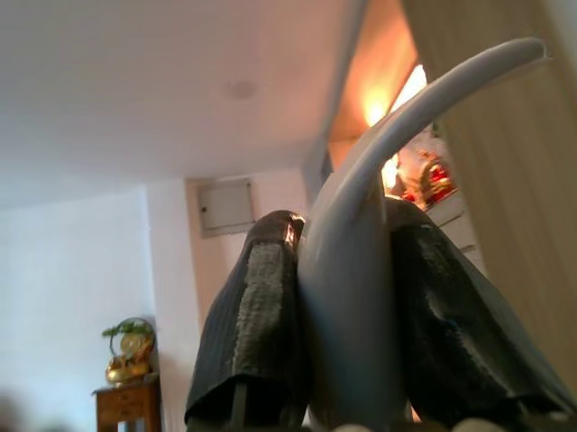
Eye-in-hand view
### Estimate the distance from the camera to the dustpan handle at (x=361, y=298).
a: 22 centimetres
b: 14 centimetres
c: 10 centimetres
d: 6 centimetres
d

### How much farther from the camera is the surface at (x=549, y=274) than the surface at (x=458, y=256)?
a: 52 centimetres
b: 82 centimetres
b

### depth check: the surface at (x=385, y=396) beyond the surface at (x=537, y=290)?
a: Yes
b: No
b

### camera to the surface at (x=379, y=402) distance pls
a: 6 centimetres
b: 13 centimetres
a

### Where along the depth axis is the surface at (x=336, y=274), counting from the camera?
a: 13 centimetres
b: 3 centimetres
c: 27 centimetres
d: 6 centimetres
d

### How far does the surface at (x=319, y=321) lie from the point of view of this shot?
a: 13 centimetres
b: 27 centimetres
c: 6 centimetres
c

